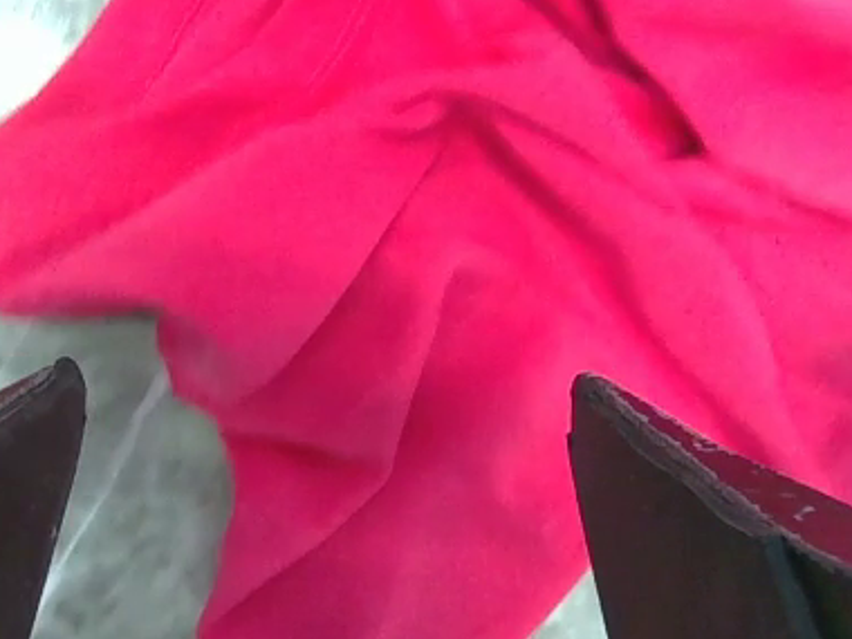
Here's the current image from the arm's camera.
Question: Determine the axial distance between the fingertips and the cloth located at (653,68).
Answer: Approx. 98 millimeters

Question: In the left-right direction, how far is the cloth located at (653,68) from the fingers?
Answer: Right 77 millimeters

